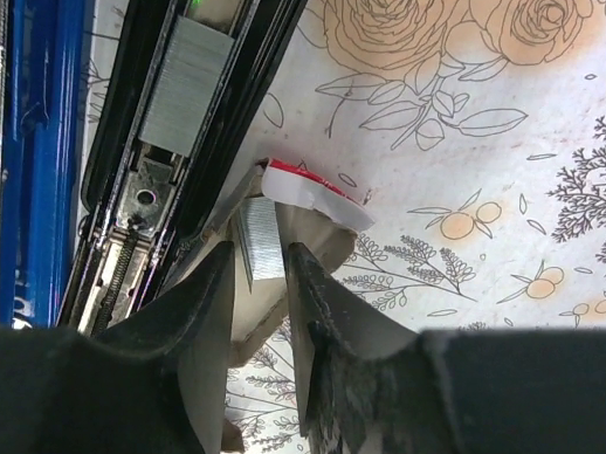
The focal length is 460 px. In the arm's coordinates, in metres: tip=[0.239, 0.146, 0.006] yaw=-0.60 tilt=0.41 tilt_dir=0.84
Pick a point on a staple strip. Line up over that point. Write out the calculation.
Staple strip: at (260, 233)
Spot straight below the gripper: (260, 253)
Offset right in the image ≈ 0.000 m
Offset up in the image ≈ 0.009 m
Image right, in the arm's axes = (cos(yaw), sin(yaw)) = (cos(-0.60), sin(-0.60)) = (0.825, -0.565)
Image up, in the arm's axes = (-sin(yaw), cos(yaw)) = (0.565, 0.825)
Move = offset right × image right + offset up × image up = 0.000 × (0.825, -0.565) + 0.009 × (0.565, 0.825) = (0.005, 0.007) m
Goal = tip + move = (0.239, 0.146) + (0.005, 0.007) = (0.244, 0.153) m
Length of the move = √(0.005² + 0.007²) = 0.009 m
Lined up before moving (within 0.02 m)? 0.009 < 0.02, so yes
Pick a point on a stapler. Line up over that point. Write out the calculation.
Stapler: at (48, 121)
Spot straight below the gripper: (260, 253)
Offset right in the image ≈ -0.054 m
Offset up in the image ≈ 0.049 m
Image right, in the arm's axes = (cos(yaw), sin(yaw)) = (cos(-0.60), sin(-0.60)) = (0.825, -0.565)
Image up, in the arm's axes = (-sin(yaw), cos(yaw)) = (0.565, 0.825)
Move = offset right × image right + offset up × image up = -0.054 × (0.825, -0.565) + 0.049 × (0.565, 0.825) = (-0.017, 0.071) m
Goal = tip + move = (0.239, 0.146) + (-0.017, 0.071) = (0.222, 0.217) m
Length of the move = √((-0.017)² + 0.071²) = 0.073 m
Lined up before moving (within 0.02 m)? 0.073 ≥ 0.02, so no
